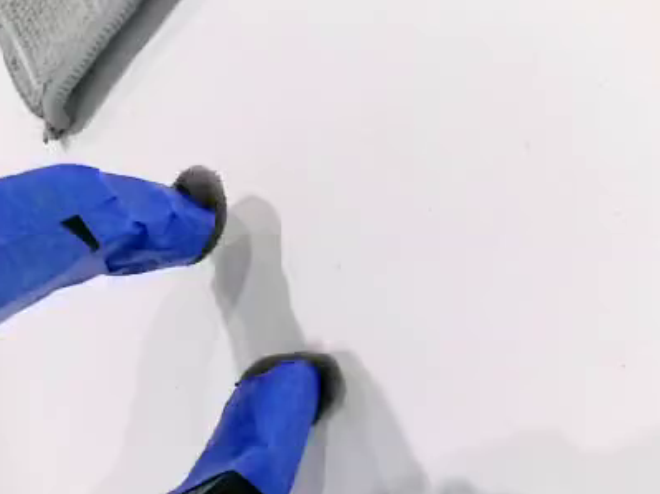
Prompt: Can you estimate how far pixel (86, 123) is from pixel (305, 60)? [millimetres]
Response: 49 millimetres

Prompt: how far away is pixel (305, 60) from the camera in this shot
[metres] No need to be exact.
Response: 0.12 metres

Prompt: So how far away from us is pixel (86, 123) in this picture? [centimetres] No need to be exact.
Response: 15 centimetres

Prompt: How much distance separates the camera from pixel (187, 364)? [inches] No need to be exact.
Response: 5 inches

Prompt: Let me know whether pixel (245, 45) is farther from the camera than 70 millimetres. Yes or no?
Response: yes

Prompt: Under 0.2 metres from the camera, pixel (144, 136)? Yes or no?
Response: yes

